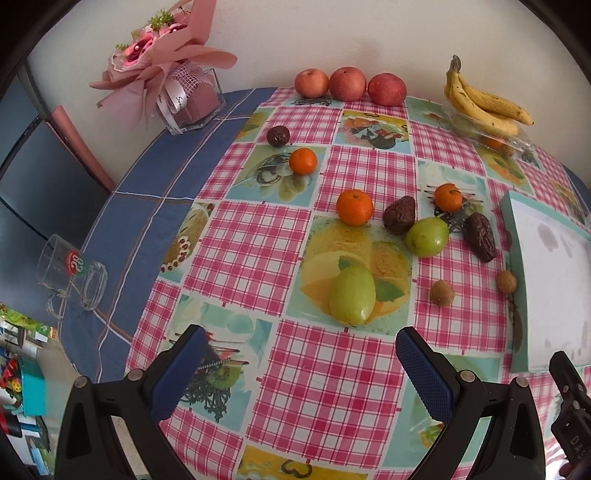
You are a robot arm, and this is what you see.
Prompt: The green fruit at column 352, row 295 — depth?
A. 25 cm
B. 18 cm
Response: B

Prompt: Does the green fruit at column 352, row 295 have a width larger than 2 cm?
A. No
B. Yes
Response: B

